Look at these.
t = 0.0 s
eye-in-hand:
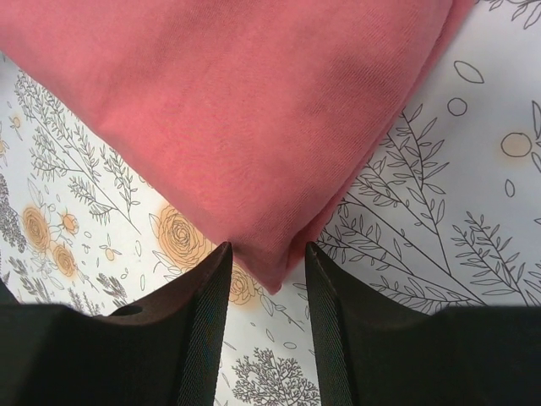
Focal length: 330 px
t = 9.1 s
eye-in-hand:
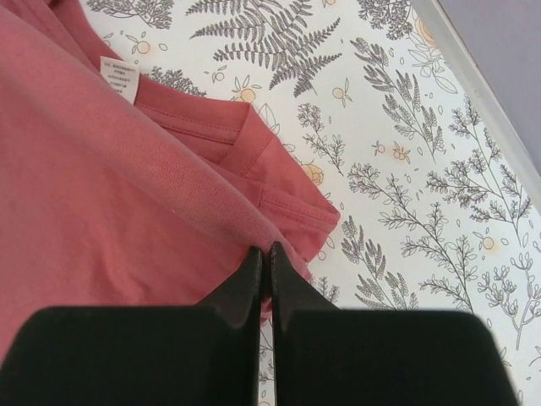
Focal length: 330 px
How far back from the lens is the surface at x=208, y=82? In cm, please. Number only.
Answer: 23.6
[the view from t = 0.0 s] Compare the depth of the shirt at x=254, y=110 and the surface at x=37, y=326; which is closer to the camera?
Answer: surface at x=37, y=326
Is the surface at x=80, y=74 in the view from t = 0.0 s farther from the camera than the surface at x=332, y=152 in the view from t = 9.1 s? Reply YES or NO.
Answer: NO.
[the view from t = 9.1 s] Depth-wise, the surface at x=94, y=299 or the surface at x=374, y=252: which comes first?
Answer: surface at x=94, y=299
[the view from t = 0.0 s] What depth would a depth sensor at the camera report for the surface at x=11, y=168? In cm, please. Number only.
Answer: 27.7
